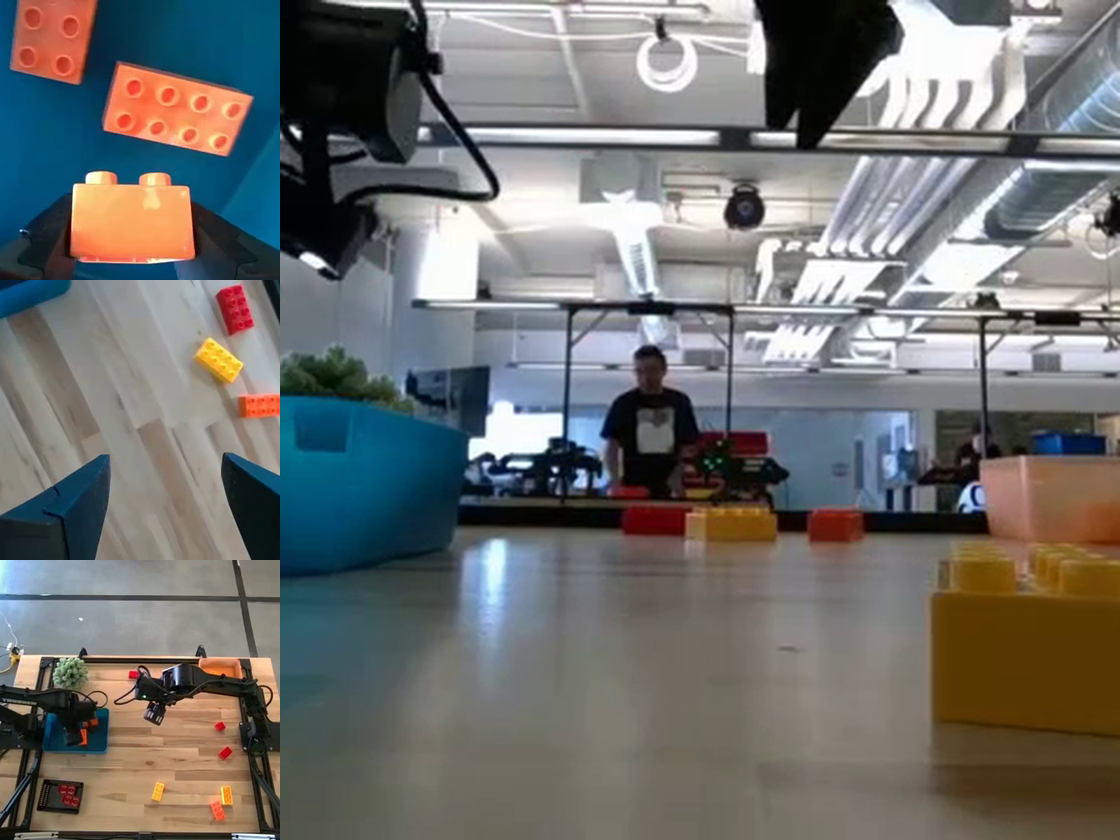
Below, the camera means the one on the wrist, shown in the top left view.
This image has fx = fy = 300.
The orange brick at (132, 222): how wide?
approximately 2 cm
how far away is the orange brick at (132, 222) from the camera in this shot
approximately 8 cm
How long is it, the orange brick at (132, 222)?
approximately 3 cm
